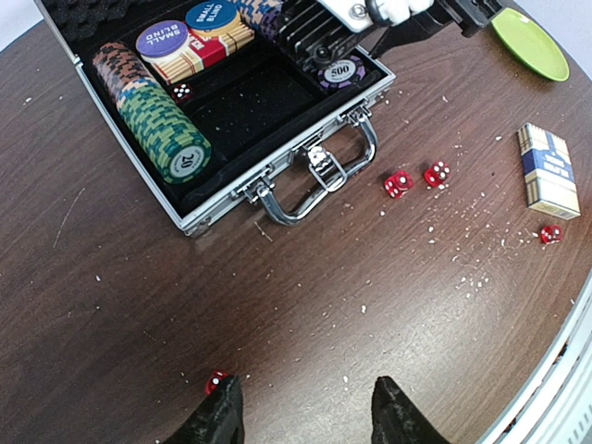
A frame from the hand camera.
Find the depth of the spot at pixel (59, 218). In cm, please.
Depth: 20.4 cm.

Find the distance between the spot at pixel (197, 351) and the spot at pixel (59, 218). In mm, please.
Approximately 159 mm.

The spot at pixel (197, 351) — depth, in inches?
I'd say 7.5 in.

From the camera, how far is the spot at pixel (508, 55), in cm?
Somewhere near 31.4 cm.

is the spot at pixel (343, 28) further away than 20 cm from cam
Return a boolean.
false

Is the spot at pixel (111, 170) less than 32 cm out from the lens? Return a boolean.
true

